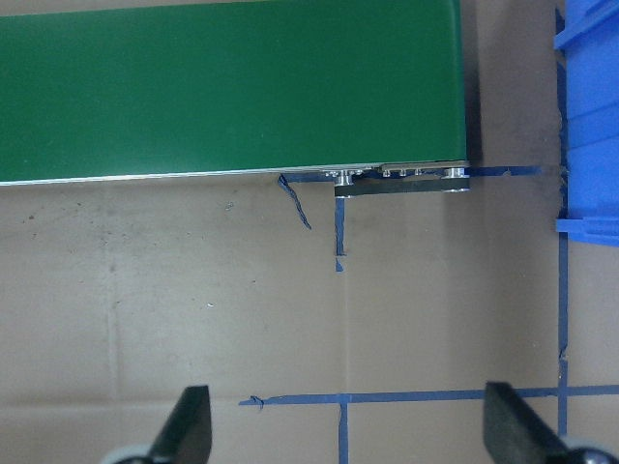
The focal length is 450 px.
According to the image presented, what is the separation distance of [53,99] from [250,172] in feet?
0.632

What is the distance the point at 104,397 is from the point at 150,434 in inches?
2.51

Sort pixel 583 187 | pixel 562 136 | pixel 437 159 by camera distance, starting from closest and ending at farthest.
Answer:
pixel 437 159, pixel 583 187, pixel 562 136

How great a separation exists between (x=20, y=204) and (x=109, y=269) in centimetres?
11.7

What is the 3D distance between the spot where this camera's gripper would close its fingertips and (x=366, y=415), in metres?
0.361

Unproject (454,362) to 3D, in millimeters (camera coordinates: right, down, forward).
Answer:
(154, 141, 487)

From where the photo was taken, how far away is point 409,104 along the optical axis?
406mm

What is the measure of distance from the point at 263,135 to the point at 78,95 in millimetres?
173

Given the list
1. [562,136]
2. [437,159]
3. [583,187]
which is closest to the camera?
[437,159]

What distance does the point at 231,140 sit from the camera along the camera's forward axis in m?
0.408

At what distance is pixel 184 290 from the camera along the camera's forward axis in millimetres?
484

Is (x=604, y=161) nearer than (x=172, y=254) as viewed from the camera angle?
Yes

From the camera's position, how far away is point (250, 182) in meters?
0.479

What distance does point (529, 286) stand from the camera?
1.585 ft

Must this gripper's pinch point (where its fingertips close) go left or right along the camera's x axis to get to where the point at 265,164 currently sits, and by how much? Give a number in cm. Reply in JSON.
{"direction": "left", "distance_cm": 5.3}

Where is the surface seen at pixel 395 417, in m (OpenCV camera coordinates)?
(0.091, 0.201, 0.489)

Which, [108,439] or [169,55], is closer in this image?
[169,55]

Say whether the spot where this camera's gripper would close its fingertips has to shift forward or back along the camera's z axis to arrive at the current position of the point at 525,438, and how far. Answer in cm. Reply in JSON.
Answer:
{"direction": "back", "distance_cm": 4.4}

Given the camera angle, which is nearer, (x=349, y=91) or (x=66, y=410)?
(x=349, y=91)

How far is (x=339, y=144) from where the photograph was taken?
407mm

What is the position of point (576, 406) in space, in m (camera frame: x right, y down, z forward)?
(0.290, 0.191, 0.489)

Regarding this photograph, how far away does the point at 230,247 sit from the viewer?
482mm

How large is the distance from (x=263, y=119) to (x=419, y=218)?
195 mm

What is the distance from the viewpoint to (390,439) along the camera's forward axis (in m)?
0.490

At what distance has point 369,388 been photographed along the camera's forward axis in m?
0.488

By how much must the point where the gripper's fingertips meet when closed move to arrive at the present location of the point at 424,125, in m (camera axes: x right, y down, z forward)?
(0.090, -0.154, 0.246)

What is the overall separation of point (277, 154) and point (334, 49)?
0.107m
